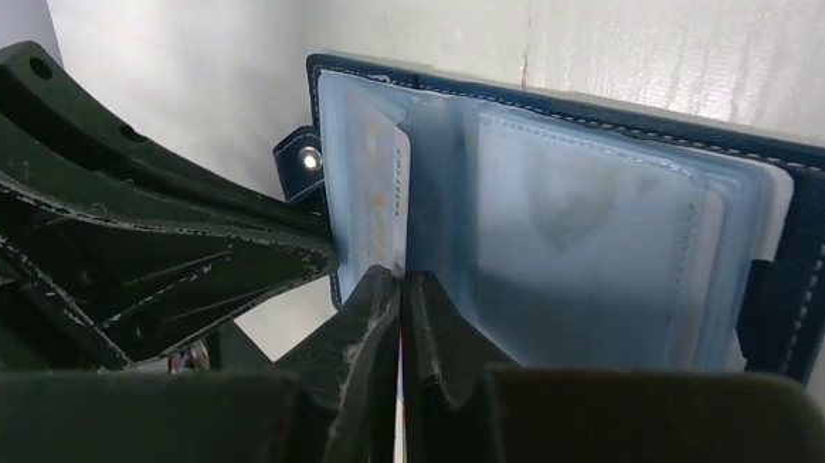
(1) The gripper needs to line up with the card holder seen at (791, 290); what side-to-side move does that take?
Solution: From here, 7.0cm to the right.
